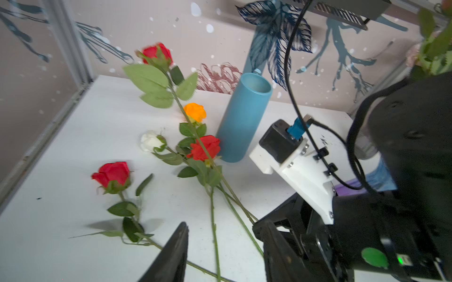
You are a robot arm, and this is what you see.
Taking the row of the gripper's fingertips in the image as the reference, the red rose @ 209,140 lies above it.
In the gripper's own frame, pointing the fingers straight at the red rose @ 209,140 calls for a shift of 3 cm left and 9 cm down.
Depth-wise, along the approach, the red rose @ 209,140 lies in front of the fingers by 28 cm.
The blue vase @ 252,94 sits 25 cm from the gripper's fingertips.
